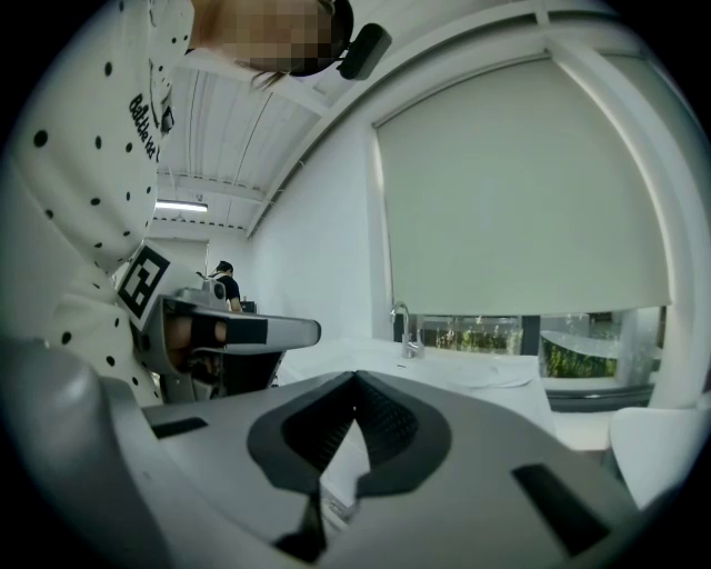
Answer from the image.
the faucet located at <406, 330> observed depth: 0.70 m
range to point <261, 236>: 2.84 m
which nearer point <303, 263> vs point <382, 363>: Point <382, 363>
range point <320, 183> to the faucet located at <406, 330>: 1.45 m
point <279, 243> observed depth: 2.06 m
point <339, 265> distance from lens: 1.14 m
